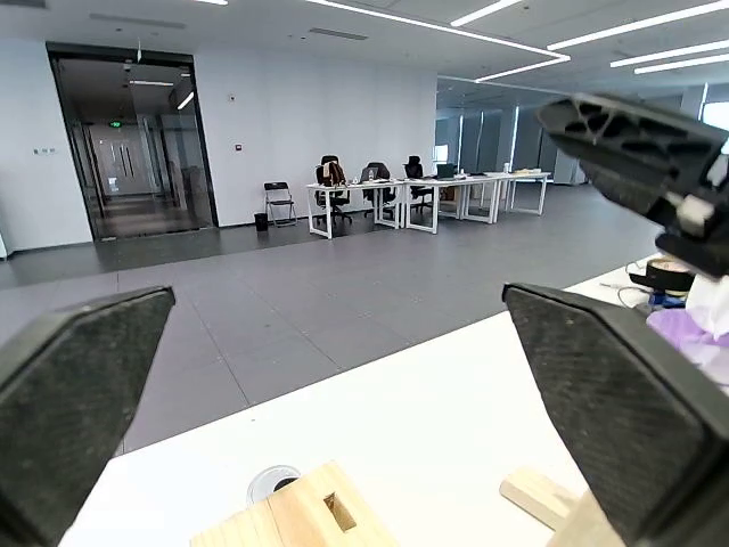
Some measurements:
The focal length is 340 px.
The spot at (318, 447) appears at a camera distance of 38.3 cm.
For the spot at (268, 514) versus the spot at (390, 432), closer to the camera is the spot at (268, 514).
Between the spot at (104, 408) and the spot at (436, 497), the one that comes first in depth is the spot at (104, 408).
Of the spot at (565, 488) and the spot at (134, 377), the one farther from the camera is the spot at (565, 488).
